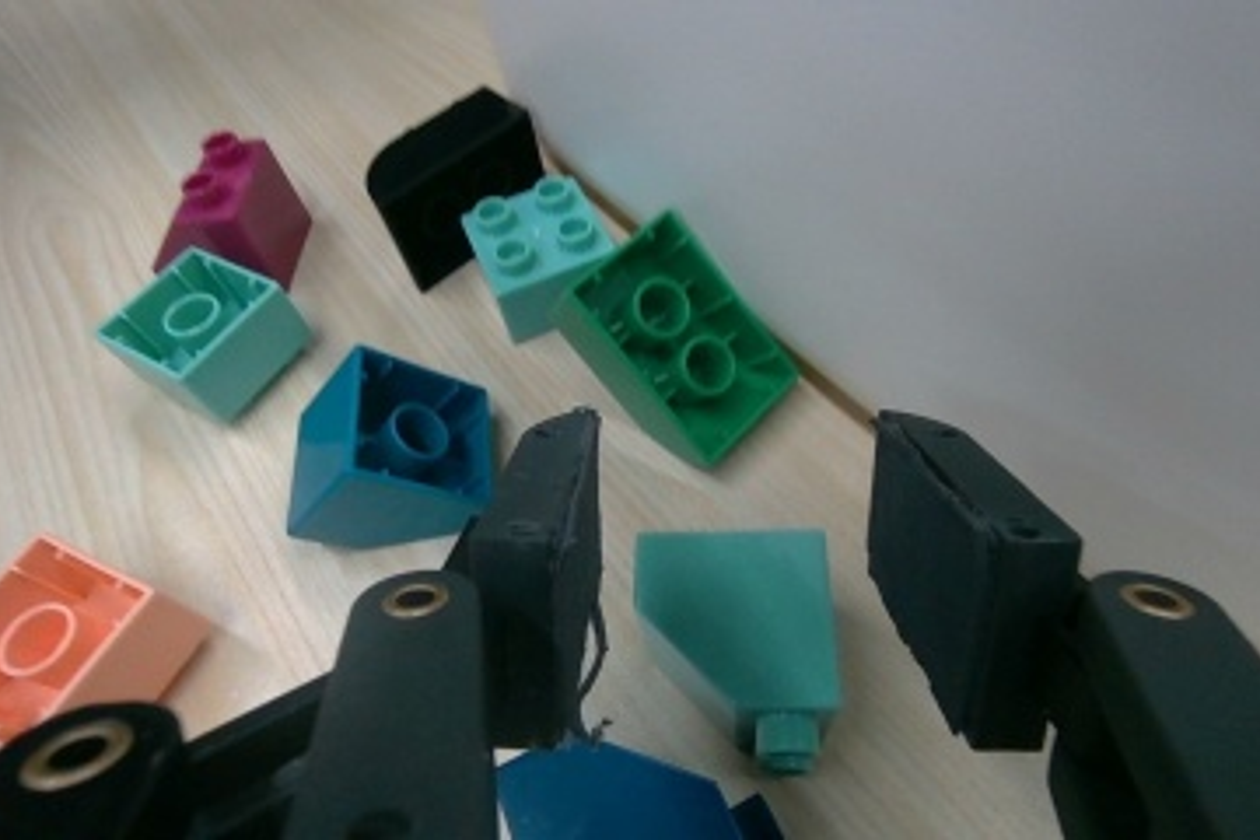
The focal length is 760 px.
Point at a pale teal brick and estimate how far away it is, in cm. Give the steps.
Location: (533, 246)
Endpoints: (485, 279), (600, 227)
Apparent span = sqrt((600 - 485)^2 + (279 - 227)^2) = 126 px
Real span ≈ 3.0 cm
Depth = focal length * real span / apparent span = 760 * 3.0 / 126 = 18.1 cm
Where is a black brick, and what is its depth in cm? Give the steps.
Location: (453, 166)
Endpoints: (388, 229), (534, 132)
Apparent span = sqrt((534 - 388)^2 + (229 - 132)^2) = 175 px
Real span ≈ 4.7 cm
Depth = focal length * real span / apparent span = 760 * 4.7 / 175 = 20.4 cm
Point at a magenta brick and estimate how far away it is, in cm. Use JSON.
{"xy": [239, 201], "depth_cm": 19.1}
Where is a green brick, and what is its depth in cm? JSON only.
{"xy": [677, 334], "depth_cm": 16.5}
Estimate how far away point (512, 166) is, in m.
0.206
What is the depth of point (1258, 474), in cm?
9.8
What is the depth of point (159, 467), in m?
0.181
